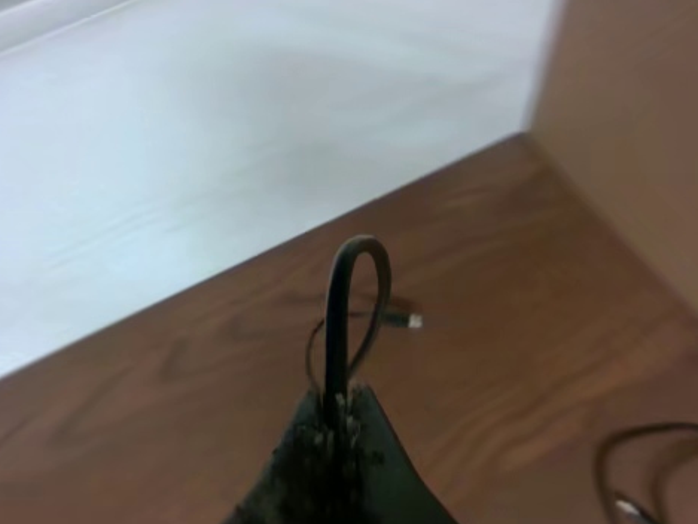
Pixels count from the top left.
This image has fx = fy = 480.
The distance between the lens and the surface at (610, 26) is forty-eight centimetres.
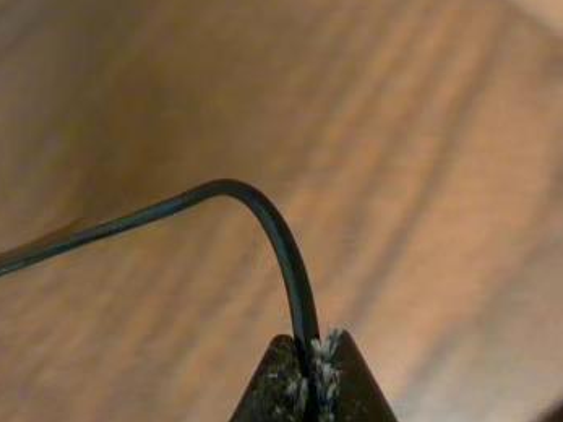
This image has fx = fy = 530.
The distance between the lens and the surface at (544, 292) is eighteen centimetres.
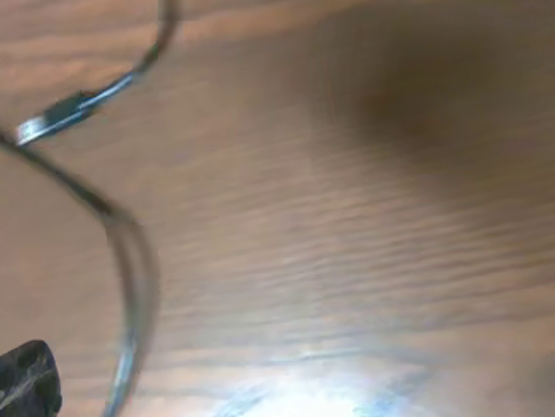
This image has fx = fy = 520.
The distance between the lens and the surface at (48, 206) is twenty-nine centimetres.
